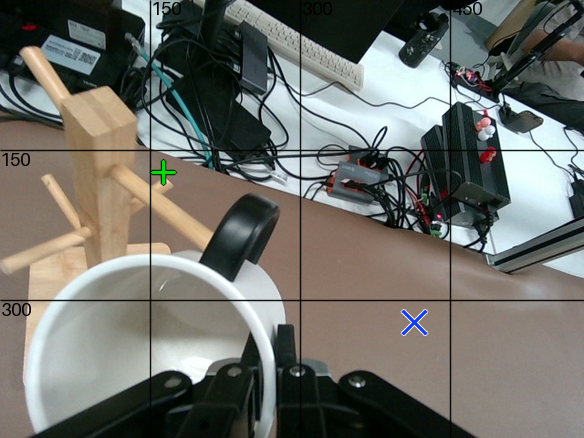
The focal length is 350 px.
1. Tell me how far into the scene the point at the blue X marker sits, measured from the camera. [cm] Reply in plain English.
In this image, the depth of the point at the blue X marker is roughly 62.2 centimeters.
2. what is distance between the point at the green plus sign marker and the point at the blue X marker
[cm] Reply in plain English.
The real-world distance between the point at the green plus sign marker and the point at the blue X marker is approximately 49.3 centimeters.
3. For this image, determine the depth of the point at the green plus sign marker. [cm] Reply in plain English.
The point at the green plus sign marker has a depth from the camera of 55.1 centimeters.
